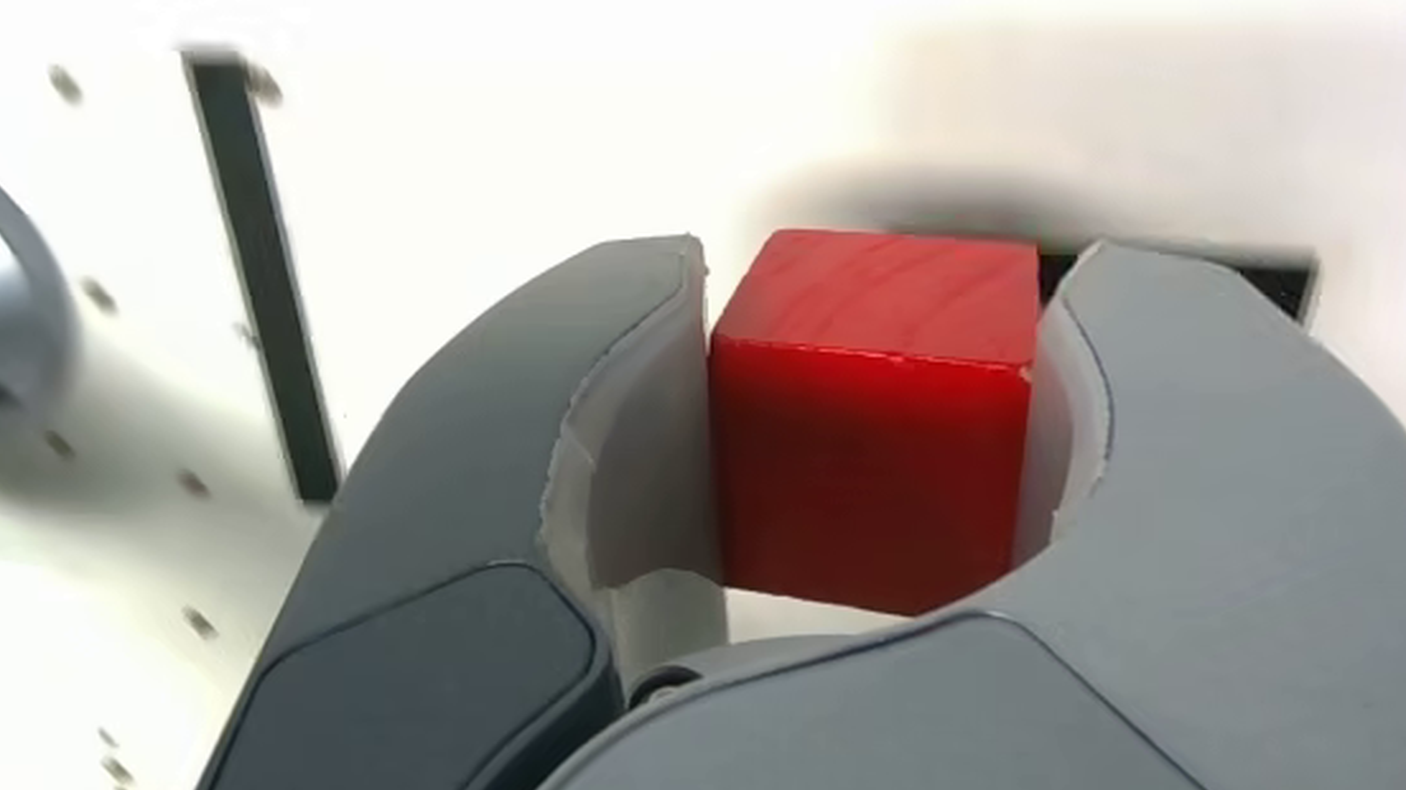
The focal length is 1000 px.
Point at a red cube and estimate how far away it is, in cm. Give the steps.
Location: (821, 488)
Edges: (852, 604), (882, 236)
Size in the image = √((882 − 852)² + (604 − 236)²) = 369 px
Actual size ≈ 5.0 cm
Depth = focal length × actual size / size in the image = 1000 × 5.0 / 369 = 13.6 cm
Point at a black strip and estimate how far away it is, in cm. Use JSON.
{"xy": [233, 133], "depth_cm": 27.4}
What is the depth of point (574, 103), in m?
0.249
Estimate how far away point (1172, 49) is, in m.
0.215
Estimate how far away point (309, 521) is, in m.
0.334
